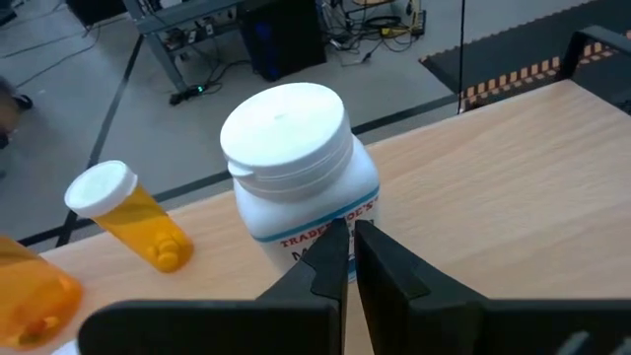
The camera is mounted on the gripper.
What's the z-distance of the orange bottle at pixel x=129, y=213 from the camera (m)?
0.134 m.

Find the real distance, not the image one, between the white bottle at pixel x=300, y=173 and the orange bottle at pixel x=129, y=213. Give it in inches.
3.5 in.

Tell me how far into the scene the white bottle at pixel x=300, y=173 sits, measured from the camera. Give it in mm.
88 mm.

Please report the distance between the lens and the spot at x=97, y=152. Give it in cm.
212.3 cm.

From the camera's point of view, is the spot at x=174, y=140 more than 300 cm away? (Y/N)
N.

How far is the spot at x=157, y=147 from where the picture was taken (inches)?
79.5 in.

